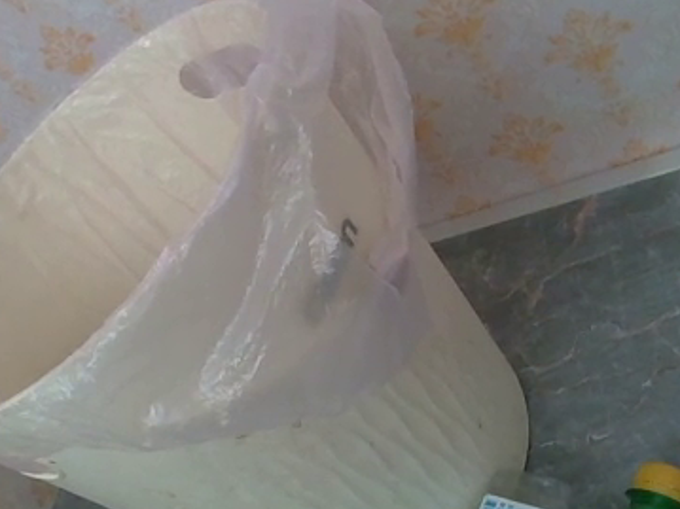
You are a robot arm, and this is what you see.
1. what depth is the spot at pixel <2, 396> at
about 40.5 centimetres
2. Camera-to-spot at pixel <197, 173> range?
about 50.3 centimetres
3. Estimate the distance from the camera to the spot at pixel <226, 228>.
about 26.0 centimetres
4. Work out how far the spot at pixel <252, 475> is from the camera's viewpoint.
about 32.5 centimetres
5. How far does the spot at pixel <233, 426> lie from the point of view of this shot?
about 27.9 centimetres
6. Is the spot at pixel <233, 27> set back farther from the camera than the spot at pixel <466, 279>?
no
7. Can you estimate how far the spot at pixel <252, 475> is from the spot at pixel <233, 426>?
about 5.6 centimetres
